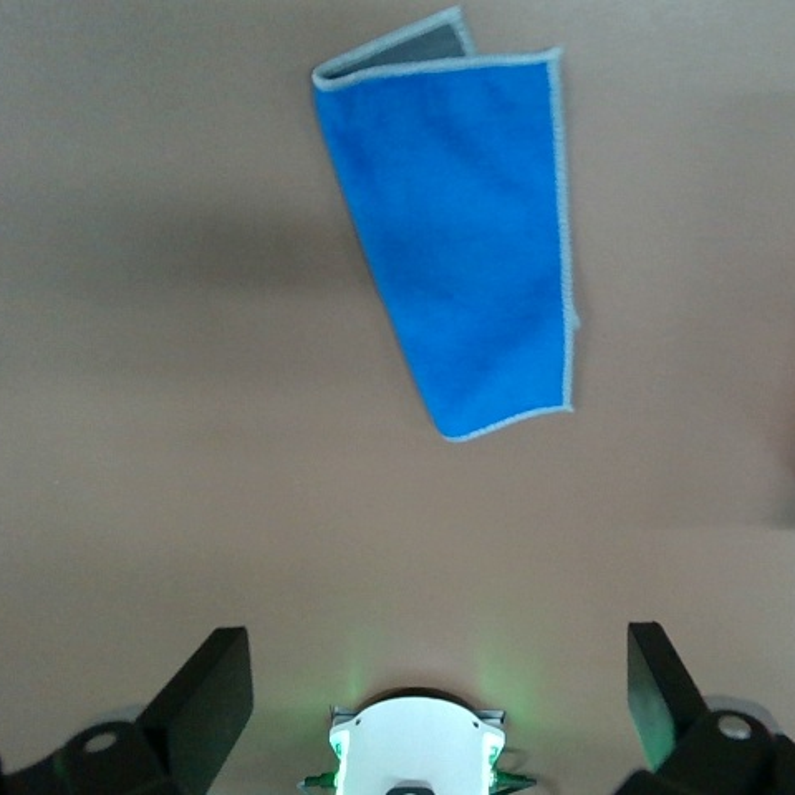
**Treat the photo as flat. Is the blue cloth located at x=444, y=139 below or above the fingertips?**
Above

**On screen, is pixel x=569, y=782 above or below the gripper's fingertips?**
Below

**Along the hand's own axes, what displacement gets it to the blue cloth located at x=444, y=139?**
Left 9 millimetres / up 183 millimetres / forward 222 millimetres

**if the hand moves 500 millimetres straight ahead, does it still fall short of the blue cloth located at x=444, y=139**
No

